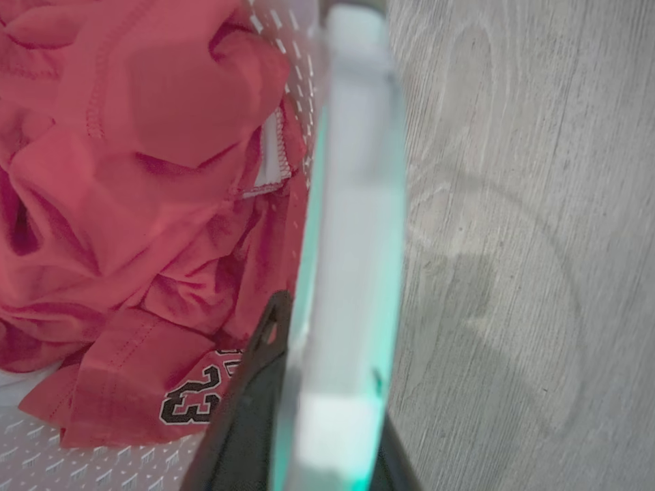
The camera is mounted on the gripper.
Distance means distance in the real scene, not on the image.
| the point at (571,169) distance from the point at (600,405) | 17.4 centimetres |
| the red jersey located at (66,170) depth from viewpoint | 14.0 centimetres |
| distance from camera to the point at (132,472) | 16.9 centimetres |
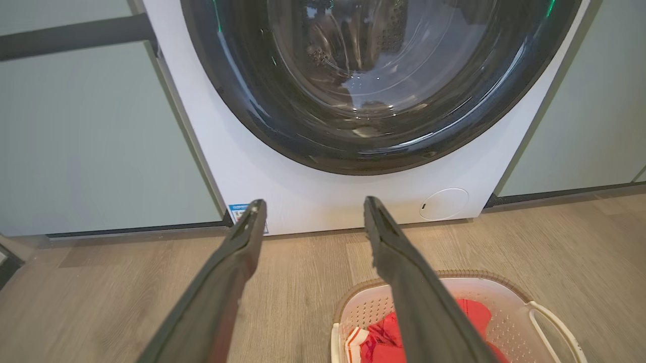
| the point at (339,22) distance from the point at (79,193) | 59.2 centimetres |
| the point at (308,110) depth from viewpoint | 38.9 centimetres |
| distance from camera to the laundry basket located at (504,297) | 36.5 centimetres |
